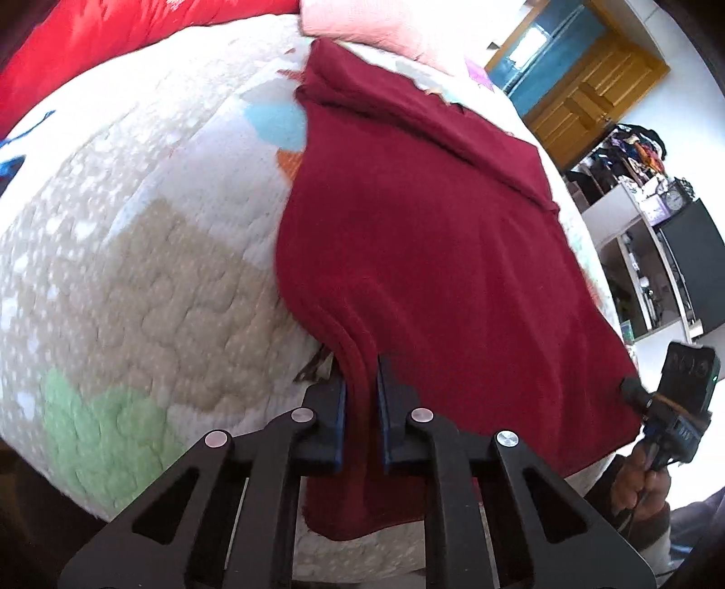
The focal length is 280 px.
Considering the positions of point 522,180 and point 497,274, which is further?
point 522,180

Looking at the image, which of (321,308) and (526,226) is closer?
(321,308)

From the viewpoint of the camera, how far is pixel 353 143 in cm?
19.7

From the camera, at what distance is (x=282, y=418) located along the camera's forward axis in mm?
74

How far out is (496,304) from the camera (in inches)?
6.87

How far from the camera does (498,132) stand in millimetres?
333

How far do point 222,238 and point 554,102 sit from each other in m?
3.52

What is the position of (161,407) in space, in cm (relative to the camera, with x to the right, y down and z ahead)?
(-8.2, 4.6, 8.8)

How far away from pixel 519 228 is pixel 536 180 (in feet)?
0.51

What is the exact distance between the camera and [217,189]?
14.0 cm

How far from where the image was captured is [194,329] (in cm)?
10.9

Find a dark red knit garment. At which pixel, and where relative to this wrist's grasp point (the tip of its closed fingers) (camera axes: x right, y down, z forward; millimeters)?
(417,254), offset (36, -60, 34)

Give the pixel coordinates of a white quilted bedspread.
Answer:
(150, 236)

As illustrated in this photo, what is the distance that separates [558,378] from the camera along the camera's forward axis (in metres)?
0.17

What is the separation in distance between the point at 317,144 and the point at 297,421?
0.604 ft

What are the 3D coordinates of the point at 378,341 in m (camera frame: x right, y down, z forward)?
(0.009, 0.021, 0.132)

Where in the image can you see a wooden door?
(589, 100)

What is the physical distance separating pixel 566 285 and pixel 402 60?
50.8cm

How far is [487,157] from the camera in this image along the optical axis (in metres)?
0.27

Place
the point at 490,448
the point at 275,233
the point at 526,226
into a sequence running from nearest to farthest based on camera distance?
the point at 490,448 < the point at 275,233 < the point at 526,226
